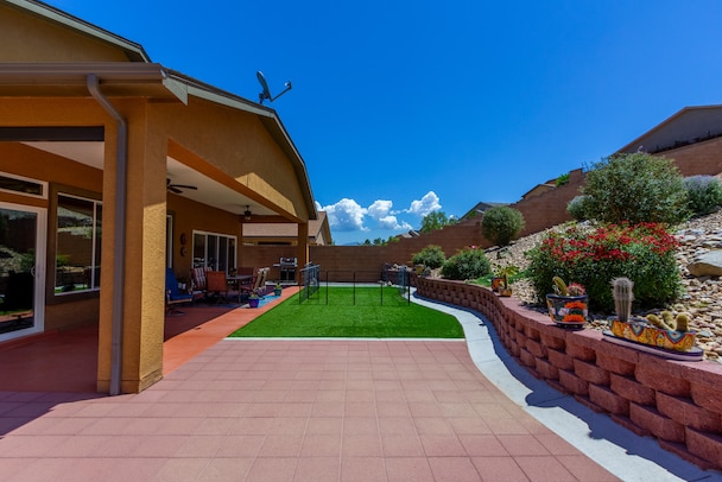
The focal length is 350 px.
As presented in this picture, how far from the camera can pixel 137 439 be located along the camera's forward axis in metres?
3.06

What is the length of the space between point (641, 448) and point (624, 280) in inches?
56.7

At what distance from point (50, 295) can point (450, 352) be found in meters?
7.28

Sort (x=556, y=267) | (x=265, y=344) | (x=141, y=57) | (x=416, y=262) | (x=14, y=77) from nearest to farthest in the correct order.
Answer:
(x=14, y=77) < (x=556, y=267) < (x=265, y=344) < (x=141, y=57) < (x=416, y=262)

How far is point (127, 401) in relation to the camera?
3.78 meters

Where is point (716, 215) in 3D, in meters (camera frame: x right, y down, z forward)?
(8.84, -0.64, 8.86)

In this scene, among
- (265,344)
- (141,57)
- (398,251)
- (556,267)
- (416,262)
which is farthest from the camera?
(398,251)

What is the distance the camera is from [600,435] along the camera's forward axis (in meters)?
3.03

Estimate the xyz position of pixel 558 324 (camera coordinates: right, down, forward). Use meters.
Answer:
(2.19, 0.93, 3.96)

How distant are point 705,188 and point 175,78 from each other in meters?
13.2

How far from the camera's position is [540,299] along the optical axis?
5.50 meters

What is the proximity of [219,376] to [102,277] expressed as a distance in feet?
6.03

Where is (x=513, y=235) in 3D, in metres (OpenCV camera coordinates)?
(7.24, -0.27, 16.85)

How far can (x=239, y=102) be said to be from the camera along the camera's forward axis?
6056 mm

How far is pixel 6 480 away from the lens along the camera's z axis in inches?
98.6

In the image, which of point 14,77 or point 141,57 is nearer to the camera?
point 14,77

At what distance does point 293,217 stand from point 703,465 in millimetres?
12011

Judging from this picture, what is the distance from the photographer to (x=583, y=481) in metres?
2.50

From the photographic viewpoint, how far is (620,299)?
3.40m

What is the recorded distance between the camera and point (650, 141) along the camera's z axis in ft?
88.5

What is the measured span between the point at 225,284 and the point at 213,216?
13.5 ft

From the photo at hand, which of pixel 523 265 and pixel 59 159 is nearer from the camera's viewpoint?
pixel 59 159

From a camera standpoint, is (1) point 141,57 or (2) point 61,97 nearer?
(2) point 61,97
